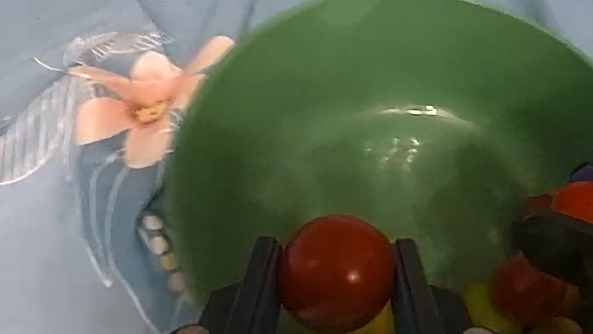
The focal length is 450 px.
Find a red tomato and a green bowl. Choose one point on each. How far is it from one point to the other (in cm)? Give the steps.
Red tomato: at (337, 264), depth ~ 10.0 cm
Green bowl: at (415, 113), depth ~ 25.4 cm
Difference across the image ~ 6.0 cm
Depth difference = 25.4 - 10.0 = 15.4 cm
Total distance = sqrt(difference across the image**2 + depth difference**2) = sqrt(6.0**2 + 15.4**2) = 16.5 cm
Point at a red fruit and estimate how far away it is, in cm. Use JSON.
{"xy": [526, 294], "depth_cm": 15.5}
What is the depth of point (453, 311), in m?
0.088
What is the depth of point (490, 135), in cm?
25.2
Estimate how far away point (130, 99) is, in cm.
23.6
